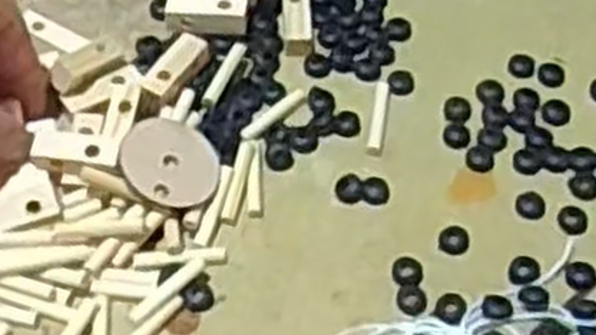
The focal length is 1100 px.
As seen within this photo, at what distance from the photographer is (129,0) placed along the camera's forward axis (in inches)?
17.20

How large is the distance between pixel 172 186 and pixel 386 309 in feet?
0.266

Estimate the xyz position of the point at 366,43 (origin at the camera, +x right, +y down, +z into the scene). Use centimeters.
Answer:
(2.6, -4.7, 42.3)

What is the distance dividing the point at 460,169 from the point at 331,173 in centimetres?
4.5

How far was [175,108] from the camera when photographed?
1.291ft

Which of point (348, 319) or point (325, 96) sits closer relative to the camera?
point (348, 319)

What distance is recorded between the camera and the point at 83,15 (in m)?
0.431

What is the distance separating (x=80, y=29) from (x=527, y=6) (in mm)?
175

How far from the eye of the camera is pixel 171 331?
0.352 m

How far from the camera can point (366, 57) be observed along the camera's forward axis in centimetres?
41.8

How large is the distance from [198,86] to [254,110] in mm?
23

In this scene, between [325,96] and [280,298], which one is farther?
[325,96]

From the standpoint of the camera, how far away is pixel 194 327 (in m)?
0.354

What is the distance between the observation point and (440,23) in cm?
43.1

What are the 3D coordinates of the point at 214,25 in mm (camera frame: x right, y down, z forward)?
(-32, -54, 414)

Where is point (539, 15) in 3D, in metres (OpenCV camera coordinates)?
(0.094, -0.059, 0.435)

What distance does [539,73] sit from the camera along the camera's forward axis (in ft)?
1.366

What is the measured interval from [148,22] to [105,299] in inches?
4.94

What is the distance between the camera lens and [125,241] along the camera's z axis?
36.2 centimetres

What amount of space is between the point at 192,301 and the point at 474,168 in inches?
4.39

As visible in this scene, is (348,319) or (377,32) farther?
(377,32)
